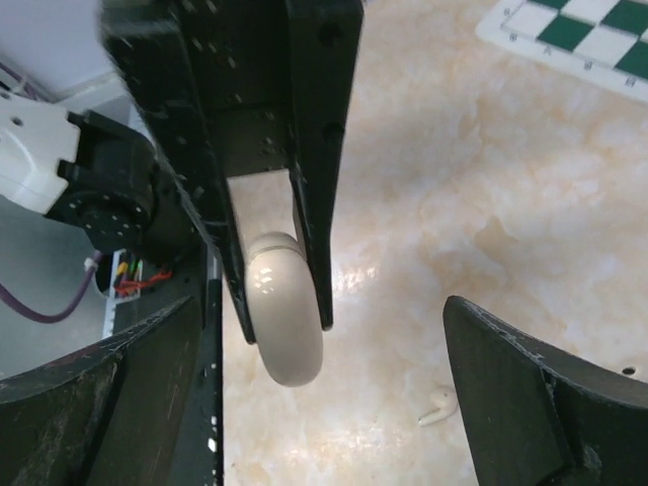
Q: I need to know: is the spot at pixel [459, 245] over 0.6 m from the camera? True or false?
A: False
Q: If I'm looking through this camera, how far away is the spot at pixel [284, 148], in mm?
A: That's 194 mm.
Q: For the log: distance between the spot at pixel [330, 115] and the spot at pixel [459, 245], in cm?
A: The distance is about 23.2 cm.
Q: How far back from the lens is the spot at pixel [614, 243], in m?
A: 0.306 m or so.
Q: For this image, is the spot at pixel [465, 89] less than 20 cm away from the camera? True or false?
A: False
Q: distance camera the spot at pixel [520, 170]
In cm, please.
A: I'd estimate 35.4 cm.
